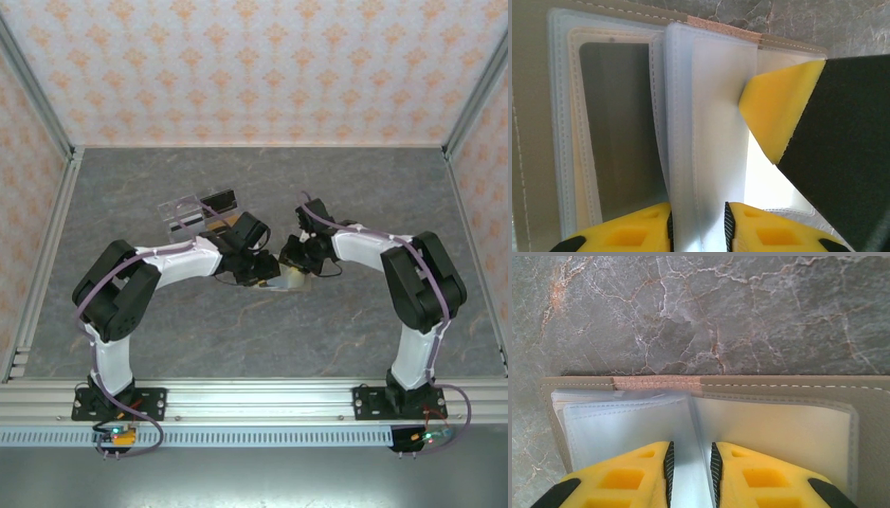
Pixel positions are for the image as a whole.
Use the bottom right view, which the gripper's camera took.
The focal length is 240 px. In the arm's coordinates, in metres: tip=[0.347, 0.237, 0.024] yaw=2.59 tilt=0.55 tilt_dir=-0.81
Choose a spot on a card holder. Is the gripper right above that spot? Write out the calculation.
Card holder: at (790, 425)
Going straight down, the gripper lands at: (695, 450)
Offset right in the image ≈ 0.032 m
Offset up in the image ≈ 0.019 m
Image right, in the arm's axes = (cos(yaw), sin(yaw)) = (cos(2.59), sin(2.59)) = (-0.852, 0.524)
Image up, in the arm's axes = (-sin(yaw), cos(yaw)) = (-0.524, -0.852)
Move = offset right × image right + offset up × image up = 0.032 × (-0.852, 0.524) + 0.019 × (-0.524, -0.852) = (-0.037, 0.001) m
Target = tip + move = (0.347, 0.237) + (-0.037, 0.001) = (0.310, 0.238) m
Distance to move = √((-0.037)² + 0.001²) = 0.037 m
Lined up (within 0.02 m)? 0.037 ≥ 0.02, so no
